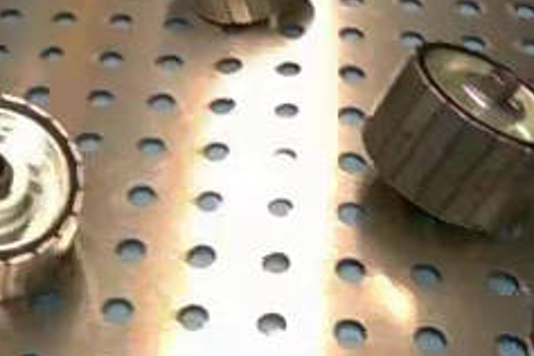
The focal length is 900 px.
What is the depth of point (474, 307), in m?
0.19
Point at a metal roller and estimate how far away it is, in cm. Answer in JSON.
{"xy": [460, 134], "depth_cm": 17.6}
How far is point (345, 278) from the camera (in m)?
0.20
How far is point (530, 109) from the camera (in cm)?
18.6
